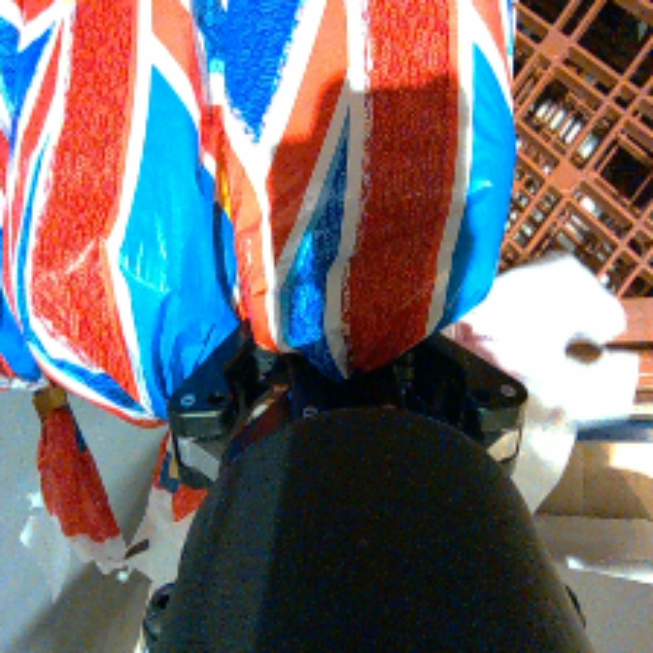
3D dist point (135, 161) to point (604, 593) = 9.2 inches.
closer to camera (point (604, 593) vs point (135, 161)) = Point (135, 161).
depth at point (100, 628) = 21.1 inches.
point (636, 237) / point (56, 223) distance = 9.8 inches.
point (100, 628) → point (24, 619) length = 6.4 inches.
depth excess of point (24, 619) over point (636, 237) = 7.9 inches.
point (634, 228) distance to camera = 7.6 inches.
point (56, 223) depth from viewpoint = 4.8 inches.
